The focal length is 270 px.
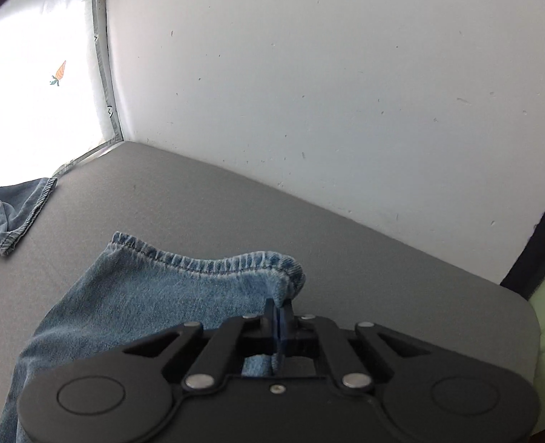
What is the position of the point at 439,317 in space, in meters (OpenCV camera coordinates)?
(0.134, 0.075, 0.171)

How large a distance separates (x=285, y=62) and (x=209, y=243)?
0.194m

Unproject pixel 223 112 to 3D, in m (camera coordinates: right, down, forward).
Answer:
(-0.062, -0.138, 0.310)

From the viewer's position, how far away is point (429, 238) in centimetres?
23.2

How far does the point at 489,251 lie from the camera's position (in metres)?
0.191

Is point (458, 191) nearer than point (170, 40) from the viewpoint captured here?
Yes

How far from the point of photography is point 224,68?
27.0 centimetres

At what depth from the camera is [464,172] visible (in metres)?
0.178

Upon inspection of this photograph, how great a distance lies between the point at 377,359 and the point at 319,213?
0.230 meters

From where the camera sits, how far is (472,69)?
0.426 feet

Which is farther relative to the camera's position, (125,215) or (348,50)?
(125,215)

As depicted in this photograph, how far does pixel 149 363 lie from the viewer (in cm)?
5.6

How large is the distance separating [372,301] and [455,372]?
15.0cm

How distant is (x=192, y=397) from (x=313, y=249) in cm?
20.2

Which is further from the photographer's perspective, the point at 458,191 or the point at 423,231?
the point at 423,231

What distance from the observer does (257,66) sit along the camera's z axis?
0.246 meters

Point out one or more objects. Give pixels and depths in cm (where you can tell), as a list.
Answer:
- jeans [160, 298]
- wall [346, 96]: 21.2 cm

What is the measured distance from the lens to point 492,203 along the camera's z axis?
17.2cm
